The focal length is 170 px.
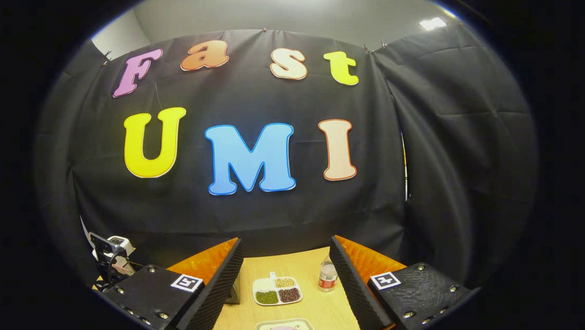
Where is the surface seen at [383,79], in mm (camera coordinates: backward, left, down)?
(-754, -526, -555)

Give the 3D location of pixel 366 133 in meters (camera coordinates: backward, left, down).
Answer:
(-0.736, -0.349, -0.167)

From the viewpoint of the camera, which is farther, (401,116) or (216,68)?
(401,116)

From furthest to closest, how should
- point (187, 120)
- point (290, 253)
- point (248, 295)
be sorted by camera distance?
point (290, 253), point (187, 120), point (248, 295)

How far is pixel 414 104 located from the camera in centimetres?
65.5

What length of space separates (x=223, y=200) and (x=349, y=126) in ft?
2.069

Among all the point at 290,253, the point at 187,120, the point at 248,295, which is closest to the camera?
the point at 248,295

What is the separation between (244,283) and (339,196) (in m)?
0.556

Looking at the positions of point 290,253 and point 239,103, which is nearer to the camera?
point 239,103

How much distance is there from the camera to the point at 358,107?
72.6cm

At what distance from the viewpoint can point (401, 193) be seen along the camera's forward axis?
2.505ft

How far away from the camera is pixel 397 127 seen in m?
0.758

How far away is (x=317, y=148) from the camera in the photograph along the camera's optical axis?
2.193 ft

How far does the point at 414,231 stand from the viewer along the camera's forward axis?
0.692 meters

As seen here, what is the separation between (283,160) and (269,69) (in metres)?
0.441

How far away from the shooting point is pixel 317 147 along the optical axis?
26.30 inches

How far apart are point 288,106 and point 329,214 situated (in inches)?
21.22

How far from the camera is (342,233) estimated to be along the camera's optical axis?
2.368 ft

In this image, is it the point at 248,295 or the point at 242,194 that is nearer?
the point at 248,295

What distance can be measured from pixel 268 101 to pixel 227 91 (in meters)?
0.165

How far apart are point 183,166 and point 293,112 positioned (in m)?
0.480

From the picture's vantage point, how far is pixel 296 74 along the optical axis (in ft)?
2.100

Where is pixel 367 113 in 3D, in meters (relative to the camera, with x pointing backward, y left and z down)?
(-0.741, -0.372, -0.289)
